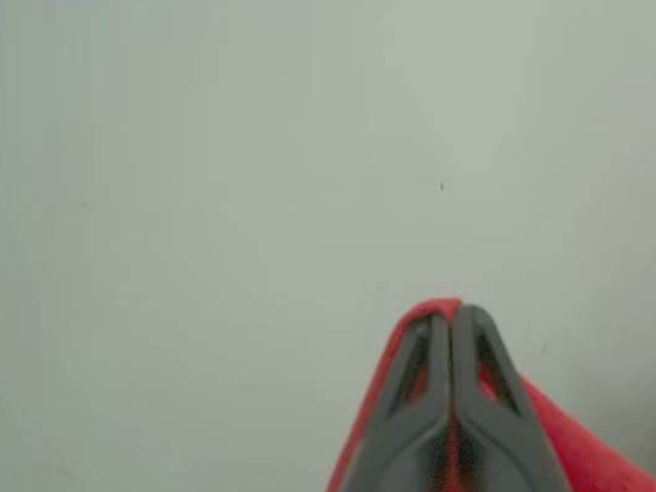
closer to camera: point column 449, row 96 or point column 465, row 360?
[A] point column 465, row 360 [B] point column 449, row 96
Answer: [A]
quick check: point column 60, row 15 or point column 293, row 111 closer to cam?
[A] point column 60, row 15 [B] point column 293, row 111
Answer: [A]
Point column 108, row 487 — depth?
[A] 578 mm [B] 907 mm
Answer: [A]
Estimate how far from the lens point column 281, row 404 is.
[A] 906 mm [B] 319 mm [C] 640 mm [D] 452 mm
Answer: [C]
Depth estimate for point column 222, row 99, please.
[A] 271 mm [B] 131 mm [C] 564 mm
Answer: [C]
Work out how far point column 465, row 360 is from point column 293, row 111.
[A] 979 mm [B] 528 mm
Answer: [B]
